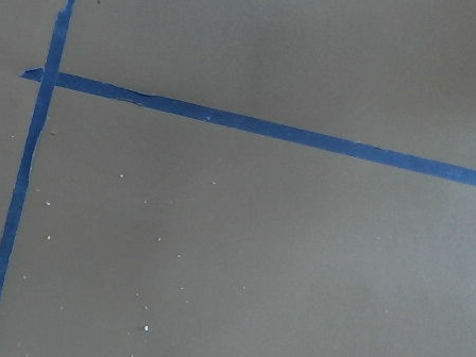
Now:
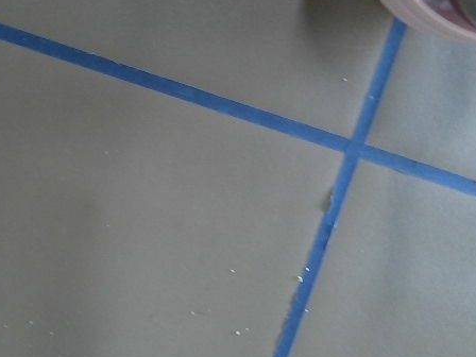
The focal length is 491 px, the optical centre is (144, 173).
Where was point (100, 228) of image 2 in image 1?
[379, 315]
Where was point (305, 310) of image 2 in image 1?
out of view
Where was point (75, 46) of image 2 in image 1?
[343, 136]
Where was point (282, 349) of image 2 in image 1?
out of view
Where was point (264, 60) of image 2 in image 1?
out of view
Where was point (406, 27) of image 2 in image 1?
out of view
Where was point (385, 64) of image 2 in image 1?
out of view
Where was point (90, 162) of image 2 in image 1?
[365, 249]
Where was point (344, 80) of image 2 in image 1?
out of view
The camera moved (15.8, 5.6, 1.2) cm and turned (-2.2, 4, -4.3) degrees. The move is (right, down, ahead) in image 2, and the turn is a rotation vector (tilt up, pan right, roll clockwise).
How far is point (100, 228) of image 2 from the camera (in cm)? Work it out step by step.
In image 1: (379, 315)
Lens distortion: small
Corrected for the turn = (379, 315) rotated by (2.2, -4, 4.3) degrees = (326, 306)
Shift in x = 326 - 100 = 226 px
Pixels from centre = 326 - 144 = 182 px
Depth = (focal length · move right - pixels from centre · move ahead) / shift = (491 · 15.8 - 182 · 1.2) / 226 = (7757.8 - 218.4) / 226 = 7539.4 / 226 = 33.4 cm
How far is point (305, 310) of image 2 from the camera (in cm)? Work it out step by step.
In image 1: out of view, so can't triangulate
Estimated depth ≈ 33.8 cm
